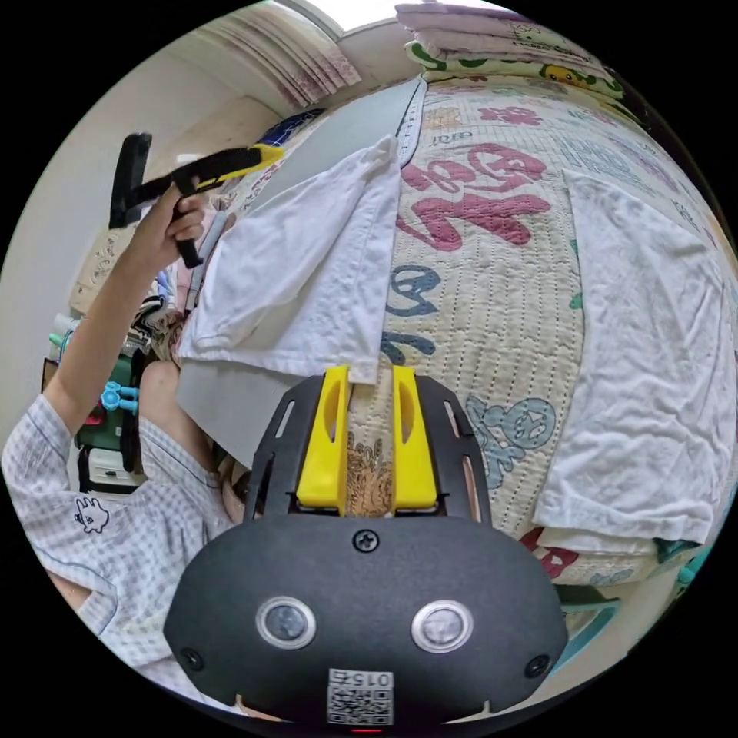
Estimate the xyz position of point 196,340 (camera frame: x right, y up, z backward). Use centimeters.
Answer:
(-37.6, 7.5, -37.8)

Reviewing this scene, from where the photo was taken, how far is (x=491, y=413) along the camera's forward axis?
0.147 metres

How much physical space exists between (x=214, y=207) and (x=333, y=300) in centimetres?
111.7

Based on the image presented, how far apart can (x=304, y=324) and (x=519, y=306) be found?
0.209 metres

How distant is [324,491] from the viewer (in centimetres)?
6.2

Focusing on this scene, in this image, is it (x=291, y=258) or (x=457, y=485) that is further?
(x=291, y=258)

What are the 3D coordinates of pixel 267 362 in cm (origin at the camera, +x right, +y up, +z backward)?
(-12.2, 1.6, -24.0)

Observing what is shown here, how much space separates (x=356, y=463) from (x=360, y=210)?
0.294 meters

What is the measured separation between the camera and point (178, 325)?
53.4 centimetres

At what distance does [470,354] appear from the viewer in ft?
0.521

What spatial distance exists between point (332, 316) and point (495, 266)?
16.6cm

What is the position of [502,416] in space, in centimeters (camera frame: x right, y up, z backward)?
(9.9, -3.0, -14.3)

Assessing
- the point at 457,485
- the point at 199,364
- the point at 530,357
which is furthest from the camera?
the point at 199,364

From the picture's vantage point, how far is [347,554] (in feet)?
0.135

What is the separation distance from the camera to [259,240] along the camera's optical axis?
1.107 ft

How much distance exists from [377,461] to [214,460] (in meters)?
0.680

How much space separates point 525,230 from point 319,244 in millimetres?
231

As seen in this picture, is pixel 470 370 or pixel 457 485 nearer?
pixel 457 485

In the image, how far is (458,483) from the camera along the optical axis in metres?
0.062

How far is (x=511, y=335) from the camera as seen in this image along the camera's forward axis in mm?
147

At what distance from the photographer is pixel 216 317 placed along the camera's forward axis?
343 millimetres

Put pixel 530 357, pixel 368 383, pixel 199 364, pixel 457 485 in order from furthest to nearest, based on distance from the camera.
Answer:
pixel 199 364 → pixel 368 383 → pixel 530 357 → pixel 457 485
